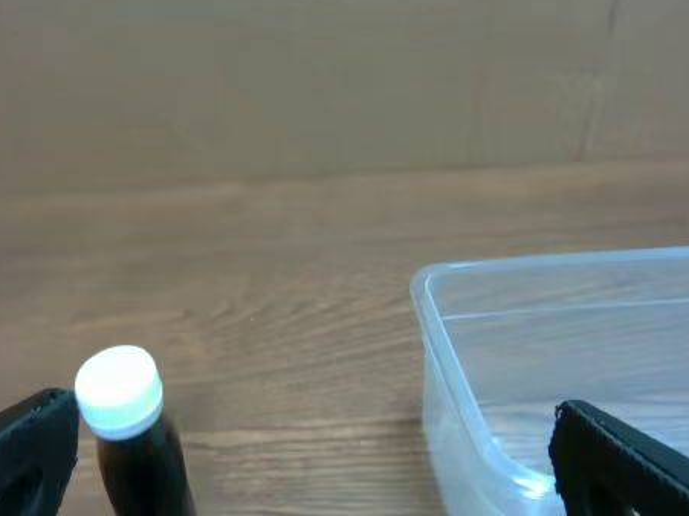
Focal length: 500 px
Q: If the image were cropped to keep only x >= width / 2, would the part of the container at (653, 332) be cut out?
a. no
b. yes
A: a
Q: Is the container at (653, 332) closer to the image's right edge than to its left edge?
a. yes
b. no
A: a
